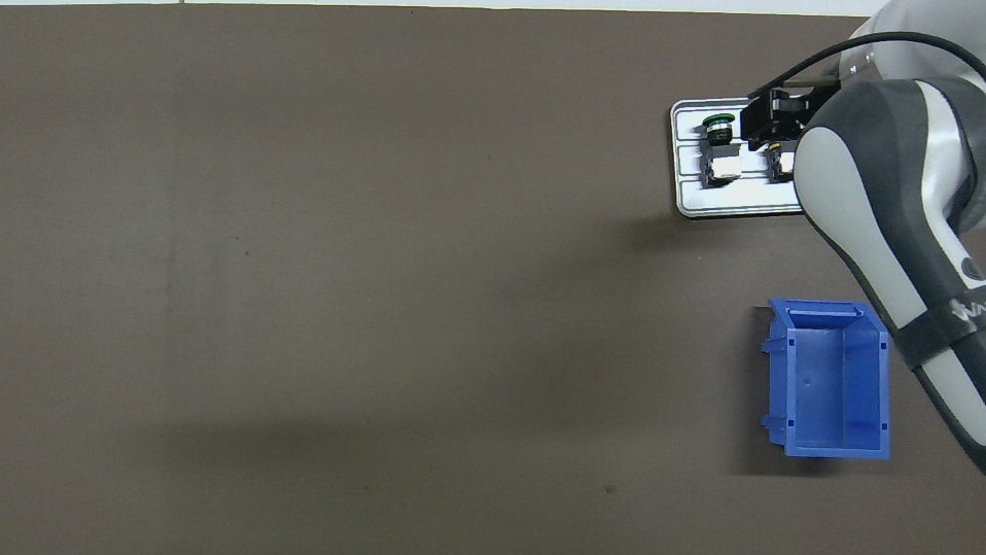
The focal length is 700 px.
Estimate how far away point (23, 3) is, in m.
0.889
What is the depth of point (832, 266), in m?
0.854
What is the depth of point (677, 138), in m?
0.875
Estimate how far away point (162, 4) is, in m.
0.885
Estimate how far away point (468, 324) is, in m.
0.850
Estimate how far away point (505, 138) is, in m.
0.876
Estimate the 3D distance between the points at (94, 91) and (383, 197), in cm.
38.5
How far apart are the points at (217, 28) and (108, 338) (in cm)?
40.5
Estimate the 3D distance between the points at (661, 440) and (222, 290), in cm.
55.7
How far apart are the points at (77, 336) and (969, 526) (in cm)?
108.9
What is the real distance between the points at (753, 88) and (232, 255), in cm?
67.8
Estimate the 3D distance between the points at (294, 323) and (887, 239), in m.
0.645
